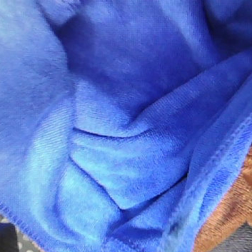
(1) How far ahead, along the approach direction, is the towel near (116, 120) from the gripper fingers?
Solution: 3.0 in forward.
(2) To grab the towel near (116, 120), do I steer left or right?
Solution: Left.
